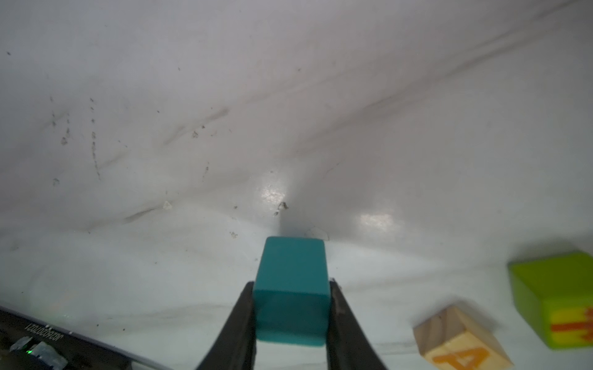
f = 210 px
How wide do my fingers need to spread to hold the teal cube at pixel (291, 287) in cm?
~2.9cm

